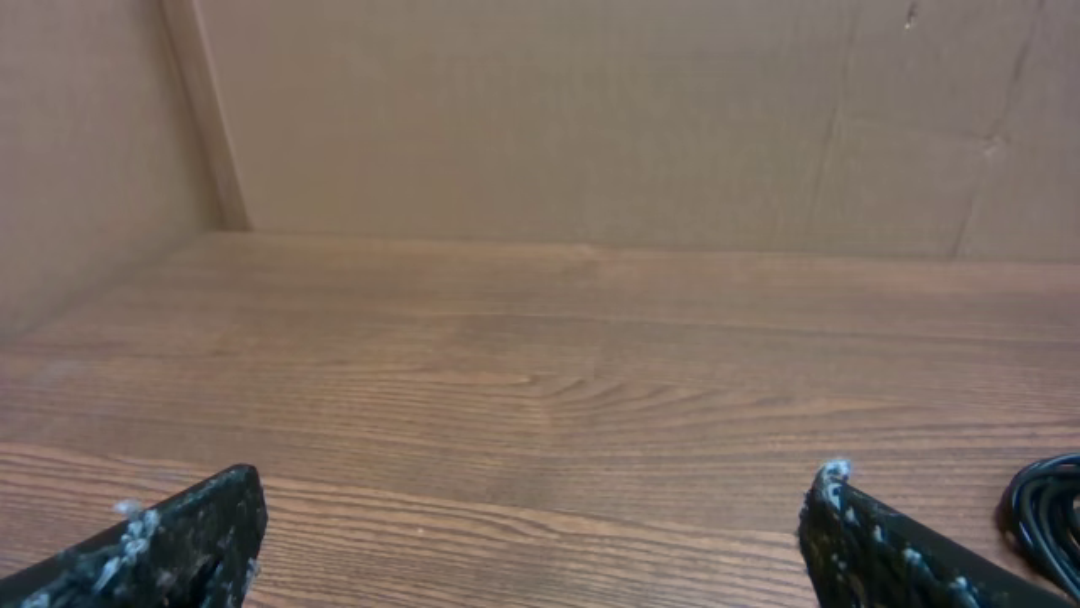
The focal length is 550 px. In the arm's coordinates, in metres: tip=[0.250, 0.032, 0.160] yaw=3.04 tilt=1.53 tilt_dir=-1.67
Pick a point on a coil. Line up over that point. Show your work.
Coil: at (1045, 509)
Spot straight below the gripper: below the image
Offset right in the image ≈ 0.250 m
Offset up in the image ≈ 0.125 m
Image right, in the arm's axes = (cos(yaw), sin(yaw)) = (cos(3.04), sin(3.04)) = (-0.995, 0.101)
Image up, in the arm's axes = (-sin(yaw), cos(yaw)) = (-0.101, -0.995)
Move = offset right × image right + offset up × image up = 0.250 × (-0.995, 0.101) + 0.125 × (-0.101, -0.995) = (-0.261, -0.099) m
Target = tip + move = (0.250, 0.032) + (-0.261, -0.099) = (-0.011, -0.067) m
Length of the move = √((-0.261)² + (-0.099)²) = 0.279 m
Lined up before moving (within 0.02 m)? 0.279 ≥ 0.02, so no
